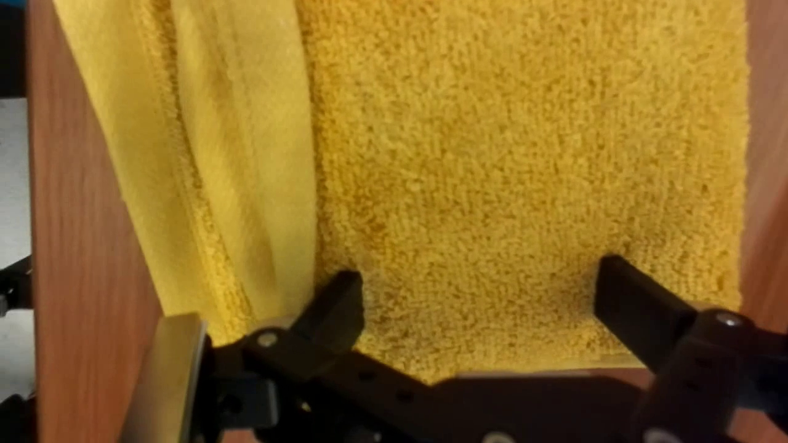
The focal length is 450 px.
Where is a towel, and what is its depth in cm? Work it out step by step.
Pixel: (505, 142)
Endpoints: (121, 191), (745, 191)
Size in pixels = 745 − 121 = 624 px
Actual size ≈ 19.5 cm
Depth = focal length × actual size ÷ size in pixels = 450 × 19.5 ÷ 624 = 14.1 cm
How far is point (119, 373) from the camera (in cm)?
16.3
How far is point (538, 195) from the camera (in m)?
0.143
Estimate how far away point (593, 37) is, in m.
0.132
